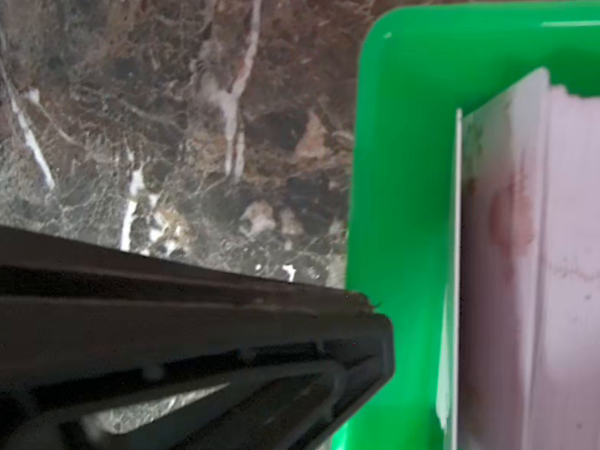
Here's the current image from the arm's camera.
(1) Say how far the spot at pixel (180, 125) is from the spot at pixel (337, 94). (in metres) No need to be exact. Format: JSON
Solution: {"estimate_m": 0.08}
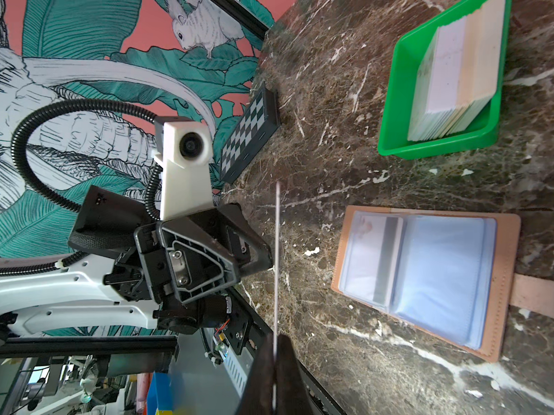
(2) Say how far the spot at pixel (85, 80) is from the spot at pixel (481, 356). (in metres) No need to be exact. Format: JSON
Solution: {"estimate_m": 0.85}
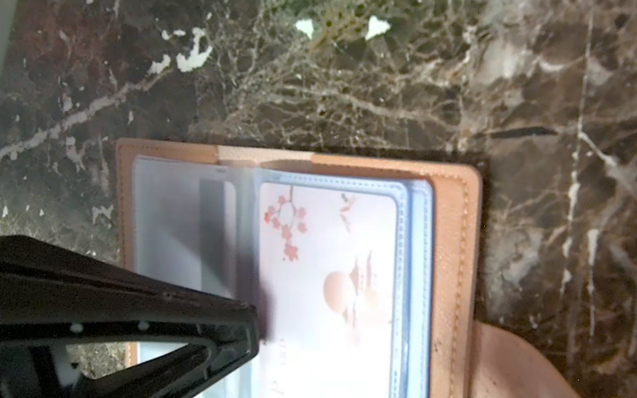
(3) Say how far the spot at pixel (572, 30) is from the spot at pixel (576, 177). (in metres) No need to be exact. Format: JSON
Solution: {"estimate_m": 0.03}
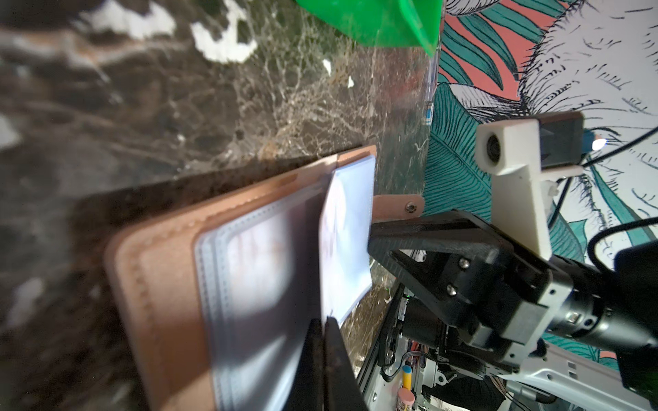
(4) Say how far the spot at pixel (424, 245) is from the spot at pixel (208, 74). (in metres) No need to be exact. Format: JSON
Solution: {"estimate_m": 0.16}
